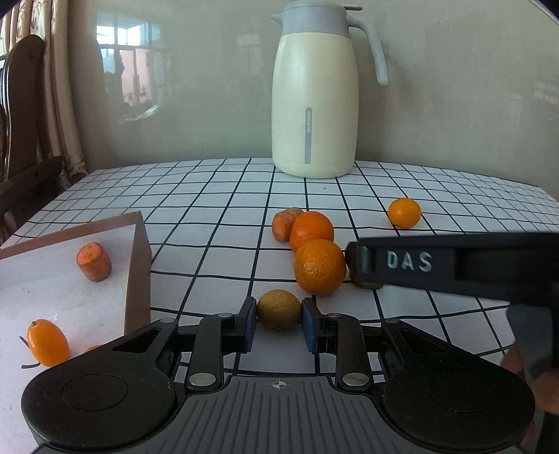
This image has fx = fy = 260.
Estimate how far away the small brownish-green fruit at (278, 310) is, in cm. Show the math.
True size ≈ 2.3 cm
Opposite edges: (277, 330), (281, 289)
Size in pixels = √((281 - 277)² + (330 - 289)²) = 41 px
Distance = focal length · true size / size in pixels = 260 · 2.3 / 41 = 14.6 cm
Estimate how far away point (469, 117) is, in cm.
40.0
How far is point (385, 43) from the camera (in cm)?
35.0
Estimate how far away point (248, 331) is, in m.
0.105
